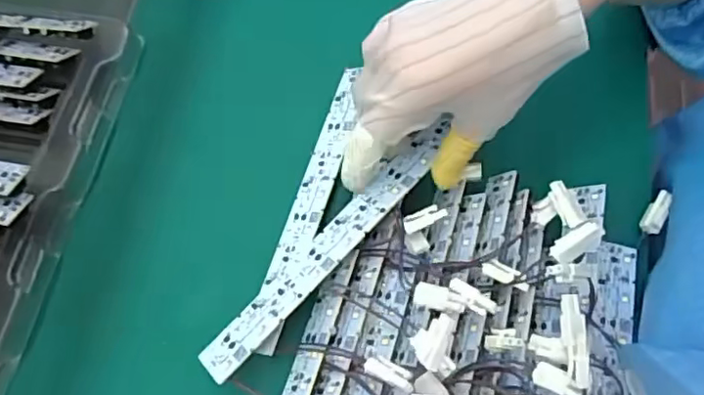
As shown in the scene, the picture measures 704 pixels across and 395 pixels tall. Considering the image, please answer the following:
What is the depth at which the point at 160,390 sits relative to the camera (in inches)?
13.48

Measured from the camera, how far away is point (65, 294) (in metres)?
0.352

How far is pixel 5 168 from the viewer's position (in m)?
0.345

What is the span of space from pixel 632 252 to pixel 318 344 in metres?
0.188

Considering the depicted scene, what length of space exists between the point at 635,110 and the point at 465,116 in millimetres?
165

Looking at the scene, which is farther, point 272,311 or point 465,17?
point 272,311

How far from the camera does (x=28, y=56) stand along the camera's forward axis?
0.386 m

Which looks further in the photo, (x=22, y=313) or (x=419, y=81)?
(x=22, y=313)

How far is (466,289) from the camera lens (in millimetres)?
305

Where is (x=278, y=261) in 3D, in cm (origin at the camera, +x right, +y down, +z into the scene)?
(-4.3, 3.7, 34.9)

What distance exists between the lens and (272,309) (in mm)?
319

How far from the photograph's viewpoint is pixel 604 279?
13.42 inches

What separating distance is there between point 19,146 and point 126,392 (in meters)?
0.178

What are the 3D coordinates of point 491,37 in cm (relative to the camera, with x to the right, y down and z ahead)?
(6.5, -7.4, 27.8)

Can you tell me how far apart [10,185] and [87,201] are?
46mm

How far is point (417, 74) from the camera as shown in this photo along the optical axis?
0.286 meters

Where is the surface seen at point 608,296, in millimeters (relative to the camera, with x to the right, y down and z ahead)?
(144, 56, 337)

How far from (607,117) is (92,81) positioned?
1.126 ft

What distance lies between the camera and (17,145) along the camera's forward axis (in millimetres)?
391

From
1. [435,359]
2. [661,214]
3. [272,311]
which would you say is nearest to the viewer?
[435,359]

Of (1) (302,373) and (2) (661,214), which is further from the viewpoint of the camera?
(2) (661,214)

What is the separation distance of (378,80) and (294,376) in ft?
0.534

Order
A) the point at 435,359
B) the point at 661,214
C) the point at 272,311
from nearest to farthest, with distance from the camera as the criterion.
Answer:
the point at 435,359 → the point at 272,311 → the point at 661,214
